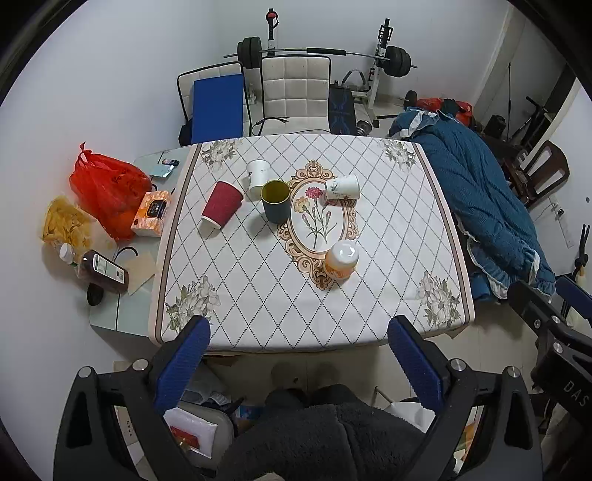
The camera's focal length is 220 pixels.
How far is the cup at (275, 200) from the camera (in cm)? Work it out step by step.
Actual size ~ 11.2 cm
Edges: (275, 179), (276, 223)
Apparent size = sqrt((276 - 275)**2 + (223 - 179)**2) = 44 px
Distance from the camera = focal length * actual size / apparent size = 220 * 11.2 / 44 = 56.0 cm
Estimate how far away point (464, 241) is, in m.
1.275
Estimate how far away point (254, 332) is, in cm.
47.0
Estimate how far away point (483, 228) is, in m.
1.058
